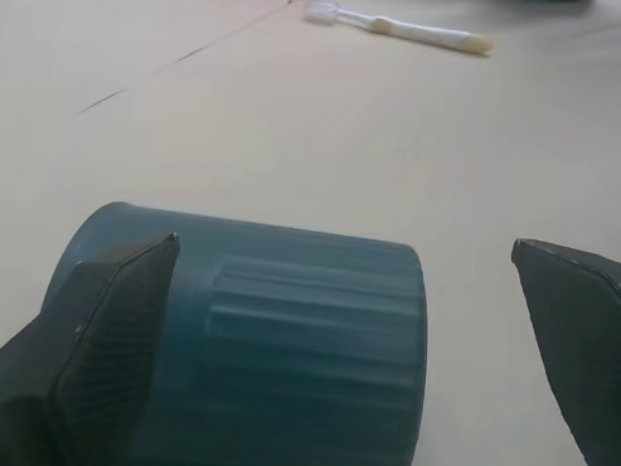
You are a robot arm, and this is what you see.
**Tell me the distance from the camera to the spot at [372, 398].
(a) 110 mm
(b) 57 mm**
a

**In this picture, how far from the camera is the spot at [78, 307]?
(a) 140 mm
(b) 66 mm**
b

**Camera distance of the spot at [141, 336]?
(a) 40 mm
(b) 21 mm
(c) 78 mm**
c

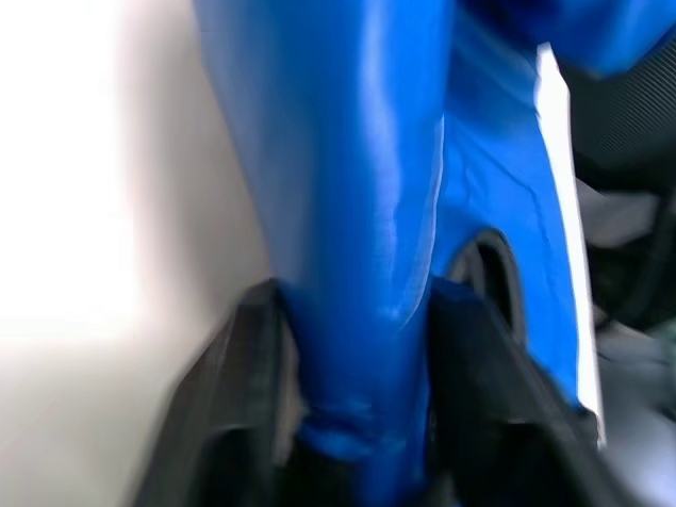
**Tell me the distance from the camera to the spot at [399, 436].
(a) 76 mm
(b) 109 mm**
a

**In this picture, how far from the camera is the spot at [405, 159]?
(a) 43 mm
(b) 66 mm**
b

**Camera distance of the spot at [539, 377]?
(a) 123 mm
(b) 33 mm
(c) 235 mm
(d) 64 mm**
d

